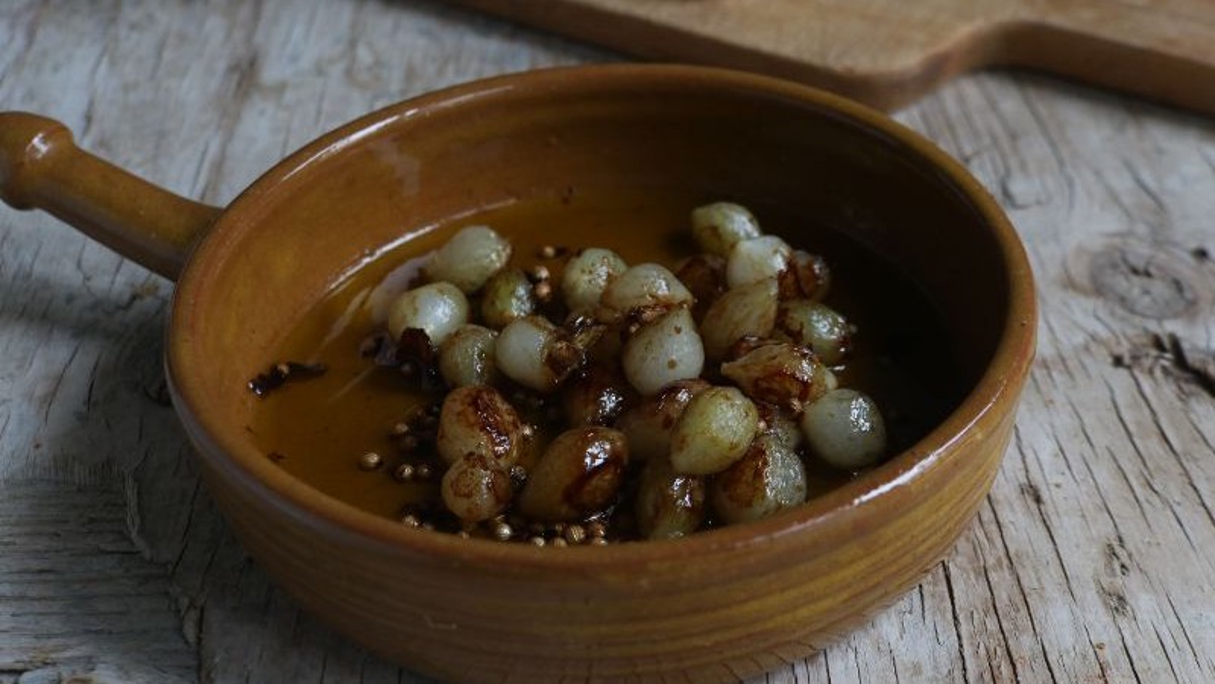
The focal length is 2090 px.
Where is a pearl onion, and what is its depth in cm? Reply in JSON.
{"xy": [760, 482], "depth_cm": 48.3}
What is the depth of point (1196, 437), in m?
0.559
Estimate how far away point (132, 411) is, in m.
0.566
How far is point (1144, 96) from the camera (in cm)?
71.6
